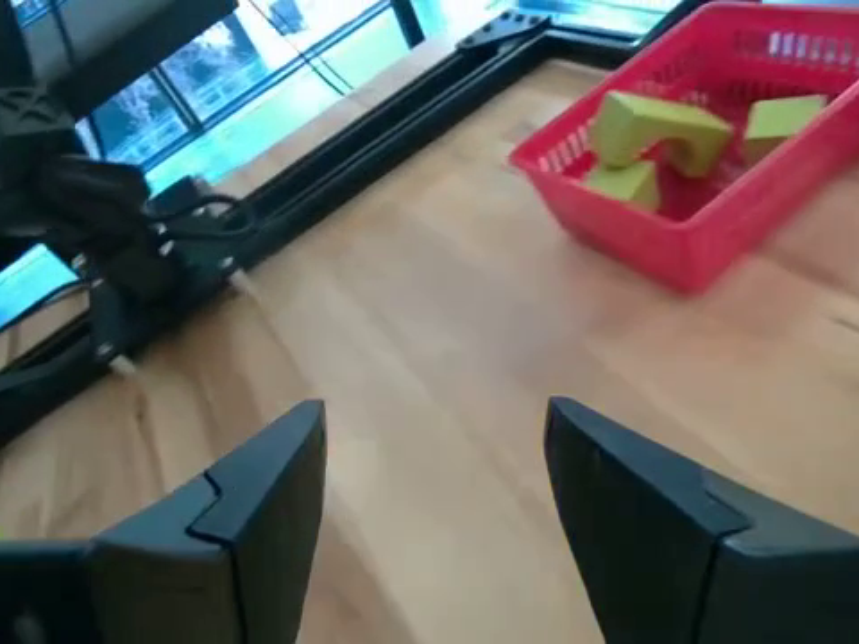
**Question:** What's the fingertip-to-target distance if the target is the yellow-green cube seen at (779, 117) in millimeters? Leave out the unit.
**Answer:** 267

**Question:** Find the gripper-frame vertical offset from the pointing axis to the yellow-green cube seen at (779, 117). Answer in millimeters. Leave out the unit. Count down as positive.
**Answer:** -52

